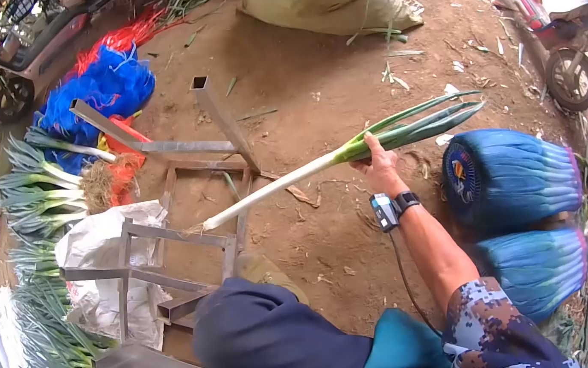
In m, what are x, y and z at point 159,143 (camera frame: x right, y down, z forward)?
(-0.378, -0.119, 0.666)

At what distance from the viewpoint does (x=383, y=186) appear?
50.3 centimetres

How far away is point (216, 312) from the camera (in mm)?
278

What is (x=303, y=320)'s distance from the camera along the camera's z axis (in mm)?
325

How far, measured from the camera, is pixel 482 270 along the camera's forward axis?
535mm

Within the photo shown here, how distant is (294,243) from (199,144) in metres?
0.387

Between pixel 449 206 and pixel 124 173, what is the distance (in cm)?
111.5

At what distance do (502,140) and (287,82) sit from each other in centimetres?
72.5

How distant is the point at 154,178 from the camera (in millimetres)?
876

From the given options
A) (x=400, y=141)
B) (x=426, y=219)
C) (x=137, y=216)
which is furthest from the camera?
(x=137, y=216)

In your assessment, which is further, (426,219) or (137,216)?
(137,216)

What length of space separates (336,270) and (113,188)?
797 millimetres

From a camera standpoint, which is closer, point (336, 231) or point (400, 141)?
point (400, 141)

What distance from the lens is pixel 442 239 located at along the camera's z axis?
36.5 centimetres

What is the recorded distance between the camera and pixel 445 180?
0.743m

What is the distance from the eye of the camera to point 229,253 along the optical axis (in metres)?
0.570

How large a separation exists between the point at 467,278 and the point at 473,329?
11.9 cm

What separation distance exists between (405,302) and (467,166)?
44.6 cm

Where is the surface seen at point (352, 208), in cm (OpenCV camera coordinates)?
(17.3, 7.2, 77.2)

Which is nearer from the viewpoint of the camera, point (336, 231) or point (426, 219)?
point (426, 219)

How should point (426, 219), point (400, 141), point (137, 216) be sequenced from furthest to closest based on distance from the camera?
point (137, 216), point (400, 141), point (426, 219)

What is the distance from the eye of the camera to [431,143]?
2.690 feet

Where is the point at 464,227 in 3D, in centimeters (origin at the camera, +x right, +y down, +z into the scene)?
(51.1, 12.4, 66.3)
